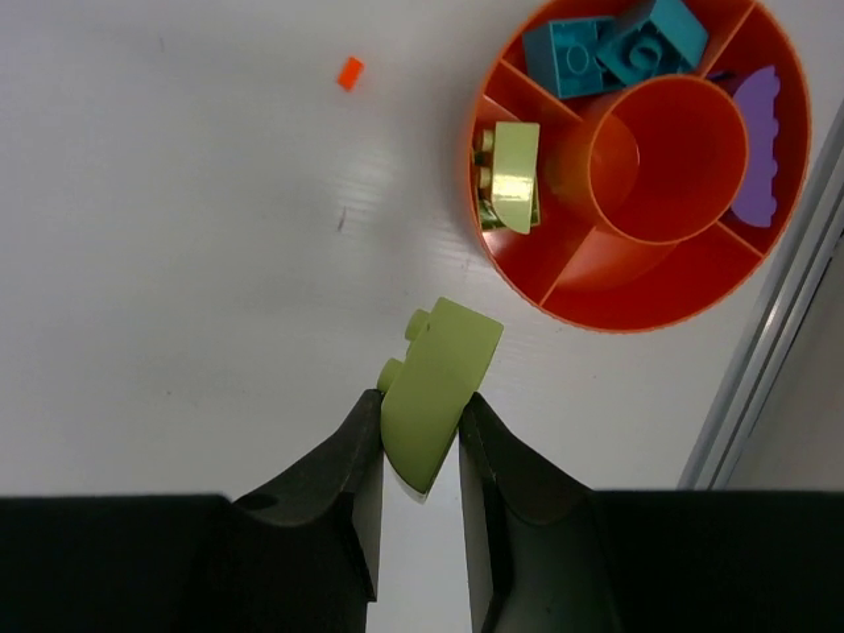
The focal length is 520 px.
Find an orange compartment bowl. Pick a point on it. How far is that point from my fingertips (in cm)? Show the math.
Where the fingertips would meet: pixel (421, 398), depth ≈ 14.9 cm
Orange compartment bowl: pixel (628, 201), depth ≈ 28.3 cm
Forward = object depth − fingertip depth = 28.3 − 14.9 = 13.4 cm
Right of the fingertips ≈ 11.0 cm
Down from the fingertips ≈ -8.8 cm
Distance = √(forward² + right² + down²) = √(13.4² + 11.0² + (-8.8)²) = 19.4 cm
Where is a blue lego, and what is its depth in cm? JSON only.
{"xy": [657, 38], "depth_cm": 21.6}
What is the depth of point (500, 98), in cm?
23.4
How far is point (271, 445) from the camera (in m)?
0.346
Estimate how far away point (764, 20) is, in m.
0.204
